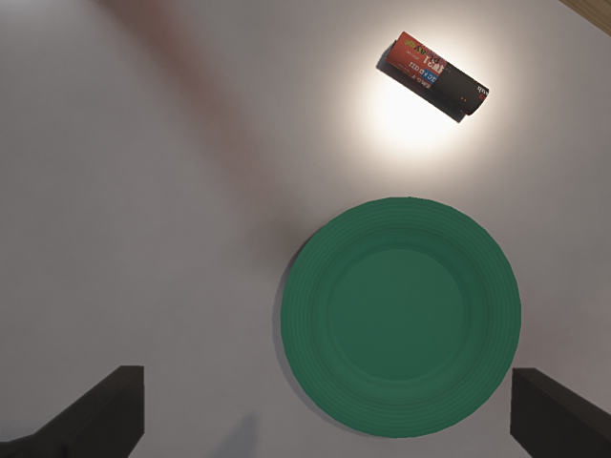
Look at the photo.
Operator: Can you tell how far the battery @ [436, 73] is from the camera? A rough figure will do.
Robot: Roughly 28 cm
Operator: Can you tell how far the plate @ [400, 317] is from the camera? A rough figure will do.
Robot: Roughly 30 cm
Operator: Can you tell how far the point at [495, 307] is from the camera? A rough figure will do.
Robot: Roughly 30 cm
